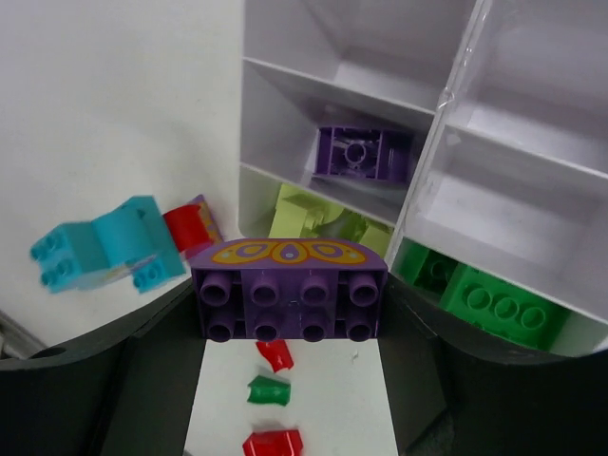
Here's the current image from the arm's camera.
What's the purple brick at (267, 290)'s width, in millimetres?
35 millimetres.
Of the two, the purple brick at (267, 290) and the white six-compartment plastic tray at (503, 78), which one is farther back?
The white six-compartment plastic tray.
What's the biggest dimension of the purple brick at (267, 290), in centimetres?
5.8 centimetres.
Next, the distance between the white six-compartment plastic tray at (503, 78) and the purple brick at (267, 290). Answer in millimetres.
196 millimetres.
